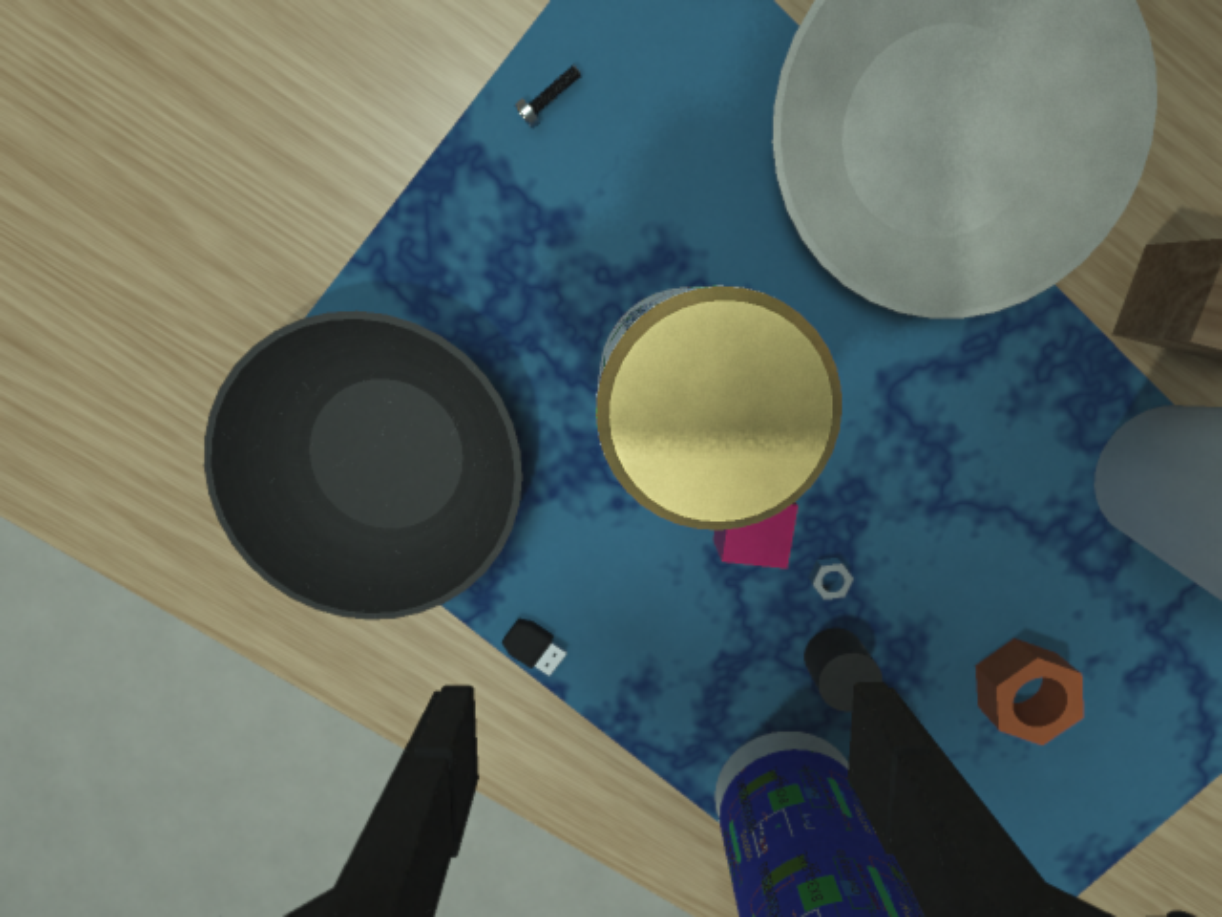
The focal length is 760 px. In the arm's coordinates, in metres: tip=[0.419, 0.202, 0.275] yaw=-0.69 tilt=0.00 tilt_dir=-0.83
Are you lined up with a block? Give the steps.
Block: pixel (758, 541)
Going straight down, the gripper lands at: (633, 489)
Offset right in the picture ≈ 0.052 m
Offset up in the picture ≈ -0.016 m
Picture right, in the arm's axes = (cos(yaw), sin(yaw)) = (cos(-0.69), sin(-0.69)) = (0.771, -0.637)
Picture up, in the arm's axes = (-sin(yaw), cos(yaw)) = (0.637, 0.771)
Move = offset right × picture right + offset up × picture up = 0.052 × (0.771, -0.637) + (-0.016) × (0.637, 0.771) = (0.030, -0.045) m
New position = tip + move = (0.419, 0.202) + (0.030, -0.045) = (0.449, 0.157) m
Length of the move = √(0.030² + (-0.045)²) = 0.054 m
Lined up (within 0.02 m)? 0.054 ≥ 0.02, so no
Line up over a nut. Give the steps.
Nut: pixel (839, 585)
Going straight down, the gripper lands at: (633, 489)
Offset right in the picture ≈ 0.094 m
Offset up in the picture ≈ -0.045 m
Picture right, in the arm's axes = (cos(yaw), sin(yaw)) = (cos(-0.69), sin(-0.69)) = (0.771, -0.637)
Picture up, in the arm's axes = (-sin(yaw), cos(yaw)) = (0.637, 0.771)
Move = offset right × picture right + offset up × picture up = 0.094 × (0.771, -0.637) + (-0.045) × (0.637, 0.771) = (0.044, -0.095) m
New position = tip + move = (0.419, 0.202) + (0.044, -0.095) = (0.463, 0.107) m
Length of the move = √(0.044² + (-0.095)²) = 0.105 m
Already lined up (within 0.02 m)? 0.105 ≥ 0.02, so no
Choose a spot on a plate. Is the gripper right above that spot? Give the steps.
Plate: pixel (961, 144)
Going straight down, the gripper lands at: (633, 489)
Offset right in the picture ≈ 0.134 m
Offset up in the picture ≈ 0.144 m
Picture right, in the arm's axes = (cos(yaw), sin(yaw)) = (cos(-0.69), sin(-0.69)) = (0.771, -0.637)
Picture up, in the arm's axes = (-sin(yaw), cos(yaw)) = (0.637, 0.771)
Move = offset right × picture right + offset up × picture up = 0.134 × (0.771, -0.637) + 0.144 × (0.637, 0.771) = (0.195, 0.026) m
New position = tip + move = (0.419, 0.202) + (0.195, 0.026) = (0.614, 0.228) m
Length of the move = √(0.195² + 0.026²) = 0.197 m
Lined up (within 0.02 m)? 0.197 ≥ 0.02, so no
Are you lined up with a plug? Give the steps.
Plug: pixel (533, 646)
Going straight down, the gripper lands at: (633, 489)
Offset right in the picture ≈ -0.046 m
Offset up in the picture ≈ -0.072 m
Picture right, in the arm's axes = (cos(yaw), sin(yaw)) = (cos(-0.69), sin(-0.69)) = (0.771, -0.637)
Picture up, in the arm's axes = (-sin(yaw), cos(yaw)) = (0.637, 0.771)
Move = offset right × picture right + offset up × picture up = -0.046 × (0.771, -0.637) + (-0.072) × (0.637, 0.771) = (-0.081, -0.026) m
New position = tip + move = (0.419, 0.202) + (-0.081, -0.026) = (0.338, 0.176) m
Length of the move = √((-0.081)² + (-0.026)²) = 0.085 m
Lined up (within 0.02 m)? 0.085 ≥ 0.02, so no
